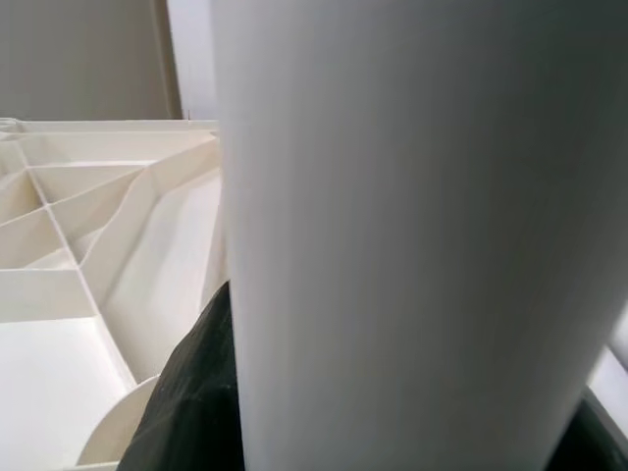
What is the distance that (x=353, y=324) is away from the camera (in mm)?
58

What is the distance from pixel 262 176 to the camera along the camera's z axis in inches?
2.16

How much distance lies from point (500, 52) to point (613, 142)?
0.018 m

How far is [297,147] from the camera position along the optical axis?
0.051 meters

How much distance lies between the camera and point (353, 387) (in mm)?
62

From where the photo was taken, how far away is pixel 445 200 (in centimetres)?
5.0

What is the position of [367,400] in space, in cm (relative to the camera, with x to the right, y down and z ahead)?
(0.9, 2.7, 6.3)

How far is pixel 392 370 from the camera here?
6.1cm

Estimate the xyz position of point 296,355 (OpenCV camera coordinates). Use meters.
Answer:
(-0.003, 0.020, 0.061)

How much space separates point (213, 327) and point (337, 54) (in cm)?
4.9

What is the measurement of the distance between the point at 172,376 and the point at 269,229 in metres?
0.029

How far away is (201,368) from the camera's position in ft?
0.211

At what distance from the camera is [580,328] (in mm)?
60

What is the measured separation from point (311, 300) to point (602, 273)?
0.136ft

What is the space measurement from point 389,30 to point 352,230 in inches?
0.94

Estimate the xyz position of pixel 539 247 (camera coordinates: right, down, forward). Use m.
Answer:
(0.030, 0.003, 0.052)

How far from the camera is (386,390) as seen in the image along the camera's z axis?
0.204ft

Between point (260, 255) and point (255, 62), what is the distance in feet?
0.088
